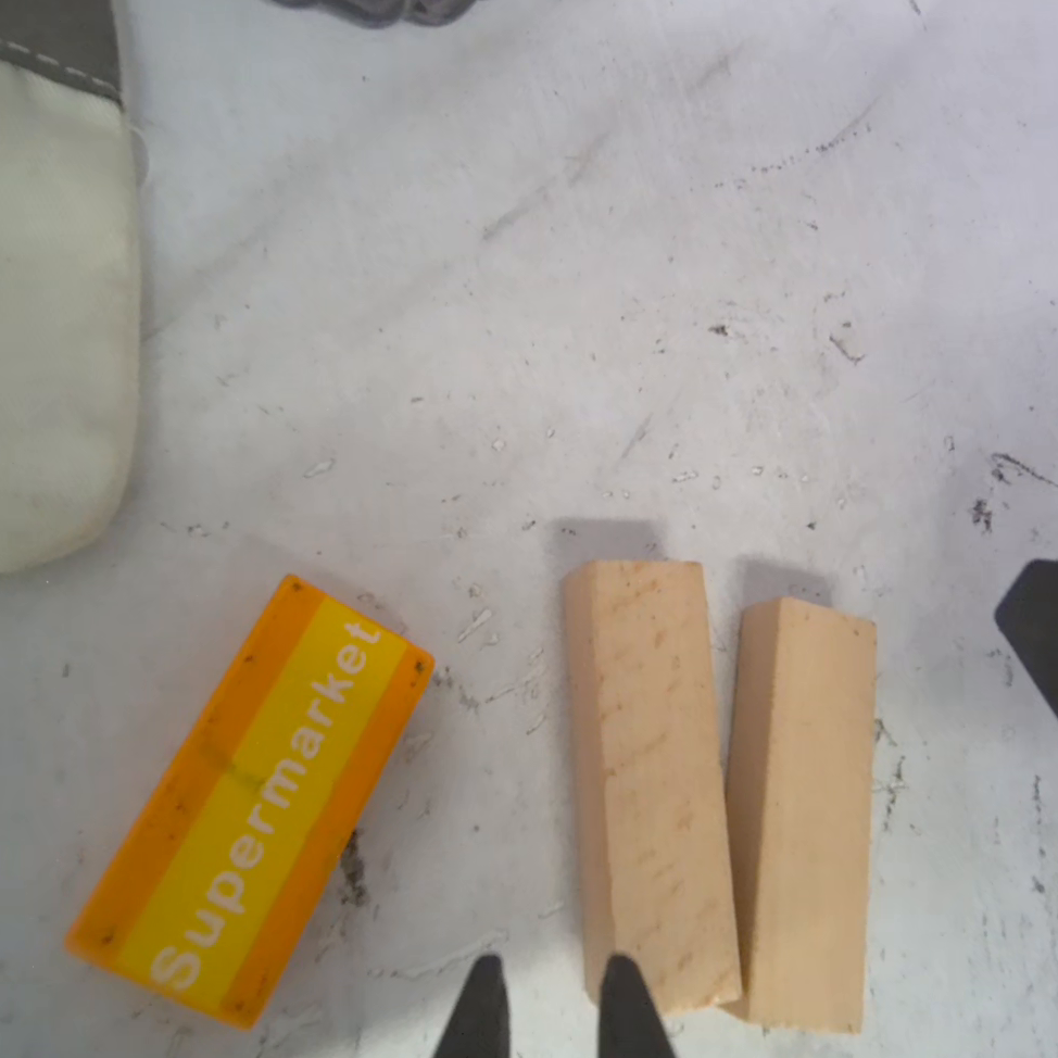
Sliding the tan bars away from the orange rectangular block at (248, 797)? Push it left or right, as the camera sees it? right
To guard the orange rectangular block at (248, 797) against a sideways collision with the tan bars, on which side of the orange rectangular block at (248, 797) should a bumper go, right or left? right
